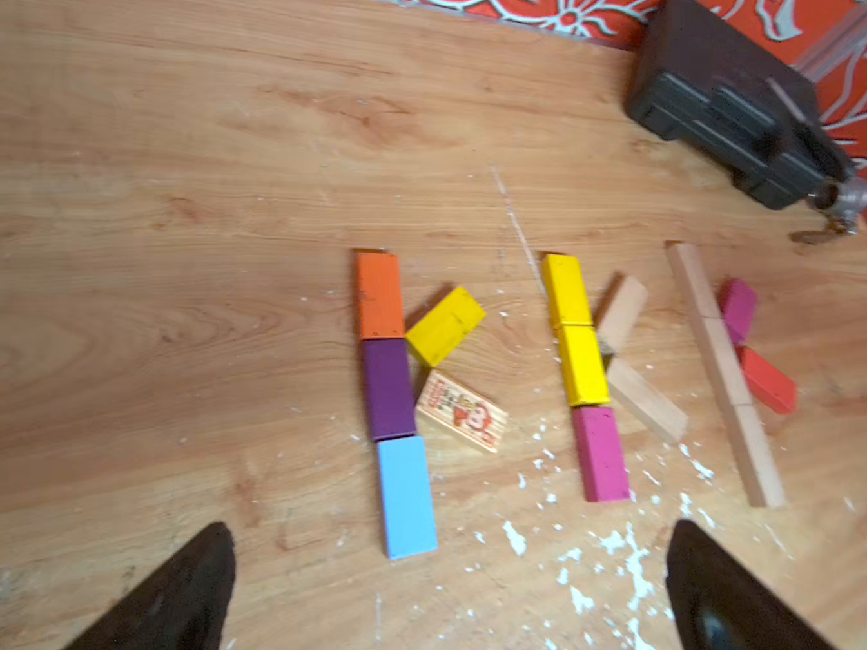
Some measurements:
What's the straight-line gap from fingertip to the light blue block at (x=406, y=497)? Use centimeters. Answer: 17.4 cm
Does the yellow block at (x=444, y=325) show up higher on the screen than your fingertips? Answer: yes
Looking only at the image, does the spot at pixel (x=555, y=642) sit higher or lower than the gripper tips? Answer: lower
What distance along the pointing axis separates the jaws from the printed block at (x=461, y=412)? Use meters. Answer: 0.164 m
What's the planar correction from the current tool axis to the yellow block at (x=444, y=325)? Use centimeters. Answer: left 0.4 cm and down 6.9 cm
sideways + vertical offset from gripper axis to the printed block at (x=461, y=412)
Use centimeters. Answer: right 0.8 cm and down 10.7 cm
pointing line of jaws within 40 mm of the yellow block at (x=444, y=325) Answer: no
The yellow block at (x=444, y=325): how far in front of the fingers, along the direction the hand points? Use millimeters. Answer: 207 mm
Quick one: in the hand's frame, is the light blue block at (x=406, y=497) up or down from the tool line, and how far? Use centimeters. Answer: down 12.6 cm
